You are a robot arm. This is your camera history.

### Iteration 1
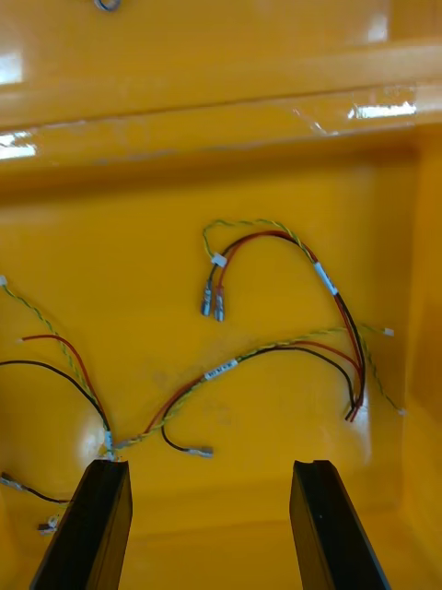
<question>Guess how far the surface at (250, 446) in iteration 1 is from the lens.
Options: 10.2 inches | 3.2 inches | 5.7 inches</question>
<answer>10.2 inches</answer>

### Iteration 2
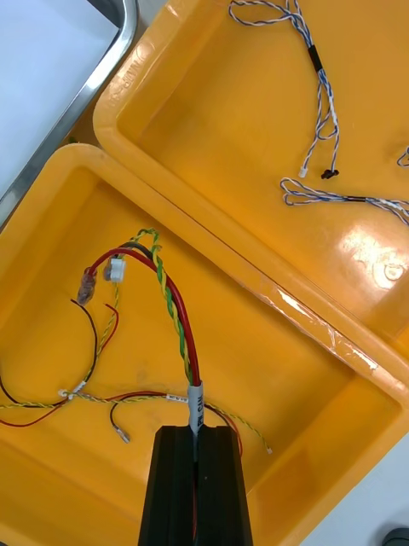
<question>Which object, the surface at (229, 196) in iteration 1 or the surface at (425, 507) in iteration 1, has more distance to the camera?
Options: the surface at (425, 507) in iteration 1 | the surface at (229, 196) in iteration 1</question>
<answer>the surface at (425, 507) in iteration 1</answer>
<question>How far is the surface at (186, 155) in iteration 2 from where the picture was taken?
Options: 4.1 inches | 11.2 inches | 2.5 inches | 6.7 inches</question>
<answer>11.2 inches</answer>
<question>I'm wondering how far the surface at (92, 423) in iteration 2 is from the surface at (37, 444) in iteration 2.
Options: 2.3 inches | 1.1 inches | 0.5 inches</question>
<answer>2.3 inches</answer>
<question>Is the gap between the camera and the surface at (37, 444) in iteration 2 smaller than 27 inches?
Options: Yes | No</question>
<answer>Yes</answer>
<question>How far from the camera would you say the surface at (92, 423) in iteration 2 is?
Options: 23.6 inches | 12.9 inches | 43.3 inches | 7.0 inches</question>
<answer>12.9 inches</answer>
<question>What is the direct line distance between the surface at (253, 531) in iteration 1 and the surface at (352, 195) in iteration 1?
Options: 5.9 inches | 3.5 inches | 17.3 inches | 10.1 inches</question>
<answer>10.1 inches</answer>
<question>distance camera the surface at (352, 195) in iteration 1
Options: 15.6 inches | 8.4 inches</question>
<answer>8.4 inches</answer>
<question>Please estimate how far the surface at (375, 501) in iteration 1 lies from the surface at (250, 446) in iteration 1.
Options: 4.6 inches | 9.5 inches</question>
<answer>4.6 inches</answer>
